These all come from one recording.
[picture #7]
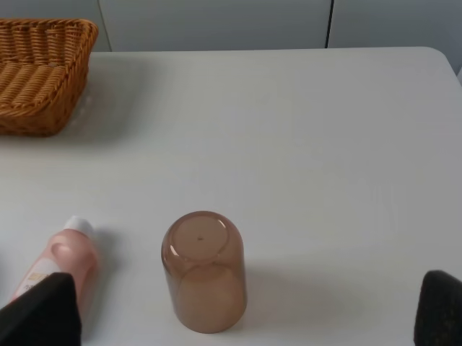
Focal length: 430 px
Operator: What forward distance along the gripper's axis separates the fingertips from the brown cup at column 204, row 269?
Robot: approx. 16.1 centimetres
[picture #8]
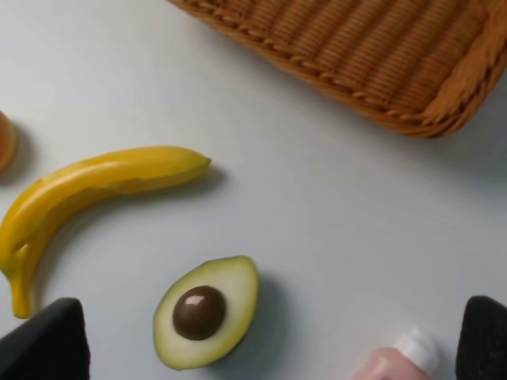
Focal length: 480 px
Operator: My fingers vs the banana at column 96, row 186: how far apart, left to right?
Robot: left by 12.0 centimetres
